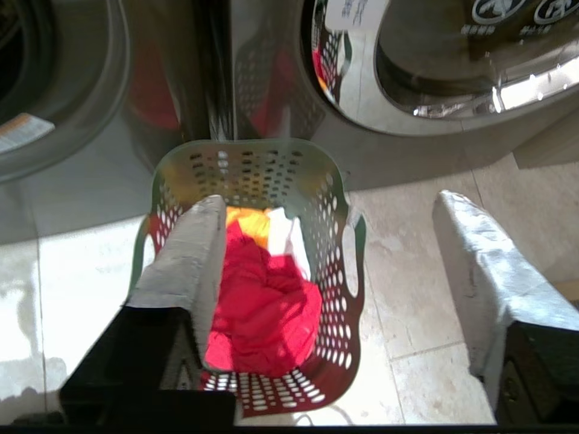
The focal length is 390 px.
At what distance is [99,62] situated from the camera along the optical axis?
44.1 cm

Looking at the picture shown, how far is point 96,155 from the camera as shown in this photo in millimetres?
576

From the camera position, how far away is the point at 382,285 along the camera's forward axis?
88.2 cm

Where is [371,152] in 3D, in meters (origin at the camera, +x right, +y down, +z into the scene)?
(0.150, -0.119, 0.712)

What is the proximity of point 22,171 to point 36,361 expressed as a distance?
1.362 ft

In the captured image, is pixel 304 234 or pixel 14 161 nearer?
pixel 14 161

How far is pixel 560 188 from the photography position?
3.349 ft

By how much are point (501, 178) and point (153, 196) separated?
0.872 m

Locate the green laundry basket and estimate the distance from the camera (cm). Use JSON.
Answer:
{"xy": [333, 199], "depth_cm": 63.2}

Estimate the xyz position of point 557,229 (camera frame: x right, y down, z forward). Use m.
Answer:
(0.694, 0.032, 0.986)

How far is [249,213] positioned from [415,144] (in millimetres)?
354

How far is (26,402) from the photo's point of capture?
73.6 centimetres

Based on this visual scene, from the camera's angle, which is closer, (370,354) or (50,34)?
(50,34)

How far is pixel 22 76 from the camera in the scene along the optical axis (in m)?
0.432

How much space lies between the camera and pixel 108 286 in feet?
2.669

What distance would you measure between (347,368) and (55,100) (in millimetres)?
526

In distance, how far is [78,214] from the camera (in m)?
0.749

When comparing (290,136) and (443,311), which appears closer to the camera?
(290,136)
